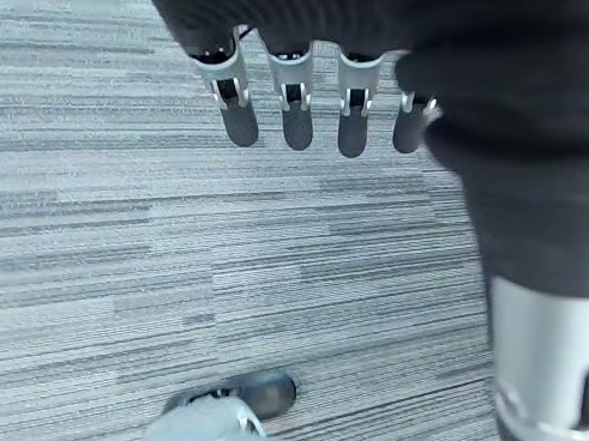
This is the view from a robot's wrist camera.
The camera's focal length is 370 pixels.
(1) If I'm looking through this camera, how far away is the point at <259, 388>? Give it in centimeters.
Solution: 55cm
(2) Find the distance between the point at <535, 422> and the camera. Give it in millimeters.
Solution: 76mm
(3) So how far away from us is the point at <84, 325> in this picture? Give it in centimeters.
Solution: 53cm
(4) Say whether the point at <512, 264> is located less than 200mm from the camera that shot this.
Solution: Yep
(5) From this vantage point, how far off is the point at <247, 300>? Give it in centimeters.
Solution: 59cm
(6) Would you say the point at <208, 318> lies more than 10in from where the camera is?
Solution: Yep
